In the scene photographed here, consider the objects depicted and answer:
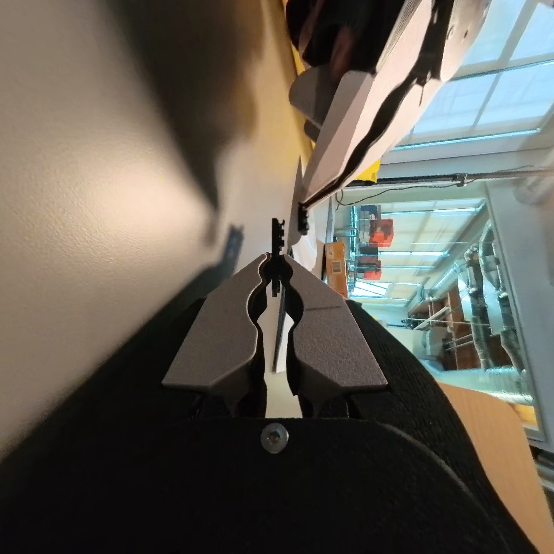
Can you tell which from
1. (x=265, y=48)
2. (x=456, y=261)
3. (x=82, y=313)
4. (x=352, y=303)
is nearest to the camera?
(x=82, y=313)

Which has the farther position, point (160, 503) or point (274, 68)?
point (274, 68)

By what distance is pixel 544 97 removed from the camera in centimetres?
244.9

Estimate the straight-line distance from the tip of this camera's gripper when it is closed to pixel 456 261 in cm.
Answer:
547.1

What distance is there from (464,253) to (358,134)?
203.84 inches

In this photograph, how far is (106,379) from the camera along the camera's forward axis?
7.2 cm

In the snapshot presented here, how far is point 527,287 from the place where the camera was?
242.5cm

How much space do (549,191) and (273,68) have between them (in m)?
3.817

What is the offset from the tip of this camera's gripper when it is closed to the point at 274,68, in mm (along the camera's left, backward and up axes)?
(2, -47, 166)

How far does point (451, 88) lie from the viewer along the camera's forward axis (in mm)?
2490

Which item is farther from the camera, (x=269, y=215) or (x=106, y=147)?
(x=269, y=215)

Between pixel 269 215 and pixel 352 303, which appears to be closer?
pixel 352 303

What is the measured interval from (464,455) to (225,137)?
0.158 m

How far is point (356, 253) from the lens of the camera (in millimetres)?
4801

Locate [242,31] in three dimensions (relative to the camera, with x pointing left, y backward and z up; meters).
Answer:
(0.021, -0.145, 0.153)

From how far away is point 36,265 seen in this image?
0.055 meters

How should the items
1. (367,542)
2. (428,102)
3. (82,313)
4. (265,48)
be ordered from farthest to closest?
(265,48) → (428,102) → (82,313) → (367,542)

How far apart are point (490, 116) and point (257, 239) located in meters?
3.959

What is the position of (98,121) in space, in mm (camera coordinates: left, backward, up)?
(52, -67, 45)

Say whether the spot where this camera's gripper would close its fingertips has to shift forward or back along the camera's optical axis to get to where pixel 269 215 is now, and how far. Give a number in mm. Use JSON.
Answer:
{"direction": "forward", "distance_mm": 49}

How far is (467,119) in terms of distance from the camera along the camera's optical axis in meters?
2.753

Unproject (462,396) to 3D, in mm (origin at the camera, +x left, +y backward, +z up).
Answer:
(-350, -439, -227)

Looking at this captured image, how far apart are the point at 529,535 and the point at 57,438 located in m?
0.618

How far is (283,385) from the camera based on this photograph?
0.876 feet

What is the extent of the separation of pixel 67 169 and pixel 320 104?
0.416ft

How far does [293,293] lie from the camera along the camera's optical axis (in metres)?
0.101

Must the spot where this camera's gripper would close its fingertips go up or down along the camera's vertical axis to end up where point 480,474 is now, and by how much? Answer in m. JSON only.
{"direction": "down", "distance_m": 0.054}
